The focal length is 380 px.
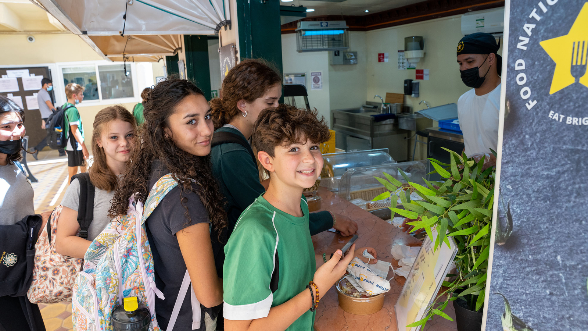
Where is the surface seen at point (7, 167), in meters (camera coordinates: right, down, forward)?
(-1.49, 0.01, 1.96)

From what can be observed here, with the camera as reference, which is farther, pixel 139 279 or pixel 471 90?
pixel 471 90

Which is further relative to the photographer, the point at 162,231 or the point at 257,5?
the point at 257,5

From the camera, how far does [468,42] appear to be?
2.84m

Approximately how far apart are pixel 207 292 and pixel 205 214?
27 centimetres

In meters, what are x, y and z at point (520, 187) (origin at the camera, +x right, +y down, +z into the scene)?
(0.42, 0.04, 0.70)

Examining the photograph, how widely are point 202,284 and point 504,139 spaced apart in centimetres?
101

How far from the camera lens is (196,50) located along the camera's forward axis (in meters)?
5.49

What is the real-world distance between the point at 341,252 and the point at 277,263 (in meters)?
0.21

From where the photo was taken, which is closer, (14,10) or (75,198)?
(75,198)

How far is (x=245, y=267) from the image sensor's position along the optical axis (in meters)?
1.06

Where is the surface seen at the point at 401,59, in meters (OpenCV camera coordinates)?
(2.18, -2.14, 7.62)

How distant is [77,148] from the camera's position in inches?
230

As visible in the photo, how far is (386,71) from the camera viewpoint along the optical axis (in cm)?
812

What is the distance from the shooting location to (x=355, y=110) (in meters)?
8.73

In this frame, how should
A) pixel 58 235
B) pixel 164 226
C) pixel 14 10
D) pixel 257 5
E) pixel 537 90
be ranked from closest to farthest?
1. pixel 537 90
2. pixel 164 226
3. pixel 58 235
4. pixel 257 5
5. pixel 14 10

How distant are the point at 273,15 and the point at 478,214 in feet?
7.40

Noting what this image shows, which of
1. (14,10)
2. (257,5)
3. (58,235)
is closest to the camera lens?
(58,235)

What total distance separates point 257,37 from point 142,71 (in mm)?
9802

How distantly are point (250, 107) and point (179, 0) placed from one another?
54.9 inches

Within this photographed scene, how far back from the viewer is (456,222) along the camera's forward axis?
37.5 inches

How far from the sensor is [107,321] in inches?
50.6

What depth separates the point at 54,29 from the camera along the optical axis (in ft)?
31.5
